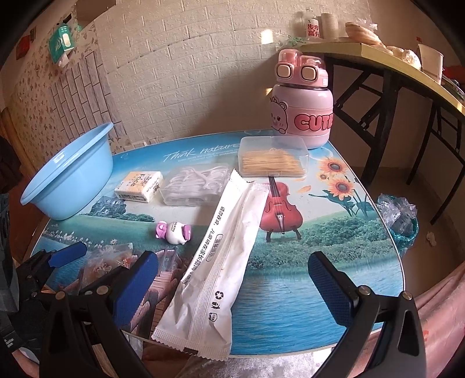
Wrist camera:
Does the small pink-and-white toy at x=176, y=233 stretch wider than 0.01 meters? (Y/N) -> Y
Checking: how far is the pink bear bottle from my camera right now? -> 0.208 meters
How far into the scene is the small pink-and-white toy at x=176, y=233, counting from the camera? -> 0.156 meters
